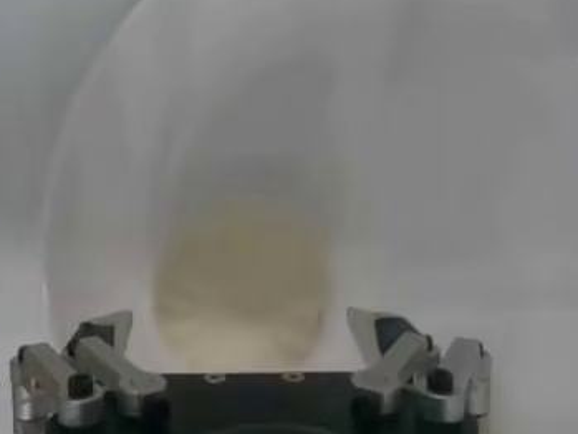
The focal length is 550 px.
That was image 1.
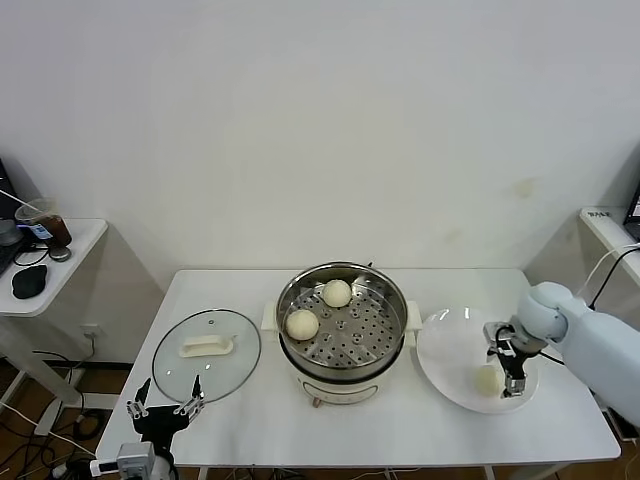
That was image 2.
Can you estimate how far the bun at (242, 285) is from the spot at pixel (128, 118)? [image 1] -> 9.2 cm
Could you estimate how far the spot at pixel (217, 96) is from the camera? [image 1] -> 23.7 cm
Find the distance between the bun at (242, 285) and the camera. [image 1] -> 25.4 cm
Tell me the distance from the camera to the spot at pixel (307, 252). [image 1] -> 25.8 cm
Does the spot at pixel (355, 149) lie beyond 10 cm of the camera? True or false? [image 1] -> true
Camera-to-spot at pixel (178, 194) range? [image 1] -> 24.3 cm
